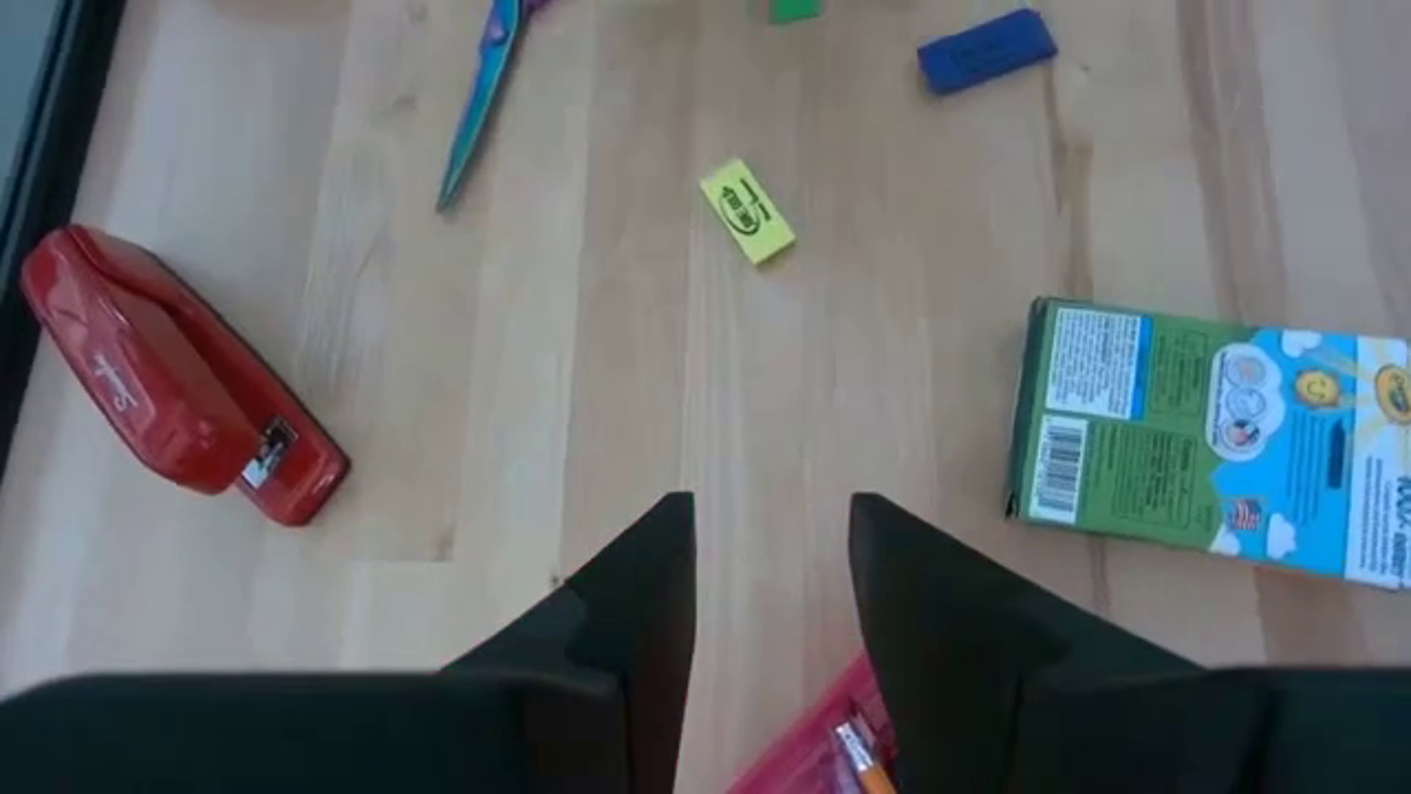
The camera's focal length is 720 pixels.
object width the yellow eraser - 2.1 centimeters
the yellow eraser depth estimate - 28.1 centimeters
